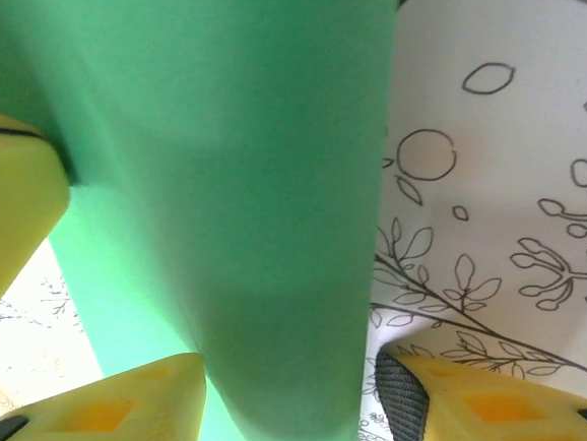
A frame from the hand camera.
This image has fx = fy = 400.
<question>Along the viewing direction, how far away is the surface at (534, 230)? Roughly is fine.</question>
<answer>6 cm.</answer>
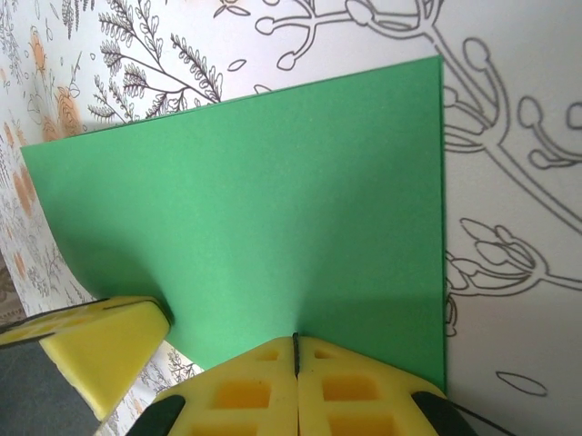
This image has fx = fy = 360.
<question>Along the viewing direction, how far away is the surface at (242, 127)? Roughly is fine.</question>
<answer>8 cm.</answer>
